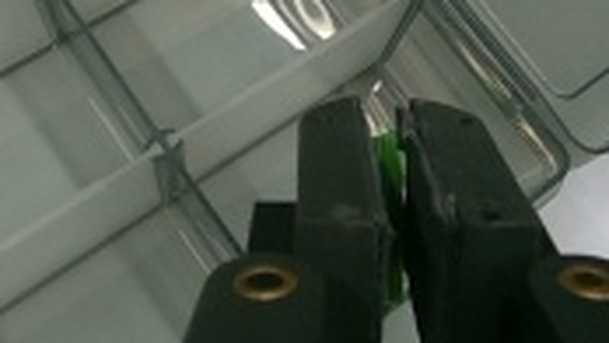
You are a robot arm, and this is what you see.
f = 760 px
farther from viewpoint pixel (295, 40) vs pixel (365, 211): pixel (295, 40)
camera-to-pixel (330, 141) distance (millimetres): 94
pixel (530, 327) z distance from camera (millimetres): 70
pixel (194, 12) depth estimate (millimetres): 193
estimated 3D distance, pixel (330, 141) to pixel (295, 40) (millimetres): 105
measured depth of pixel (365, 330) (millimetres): 78
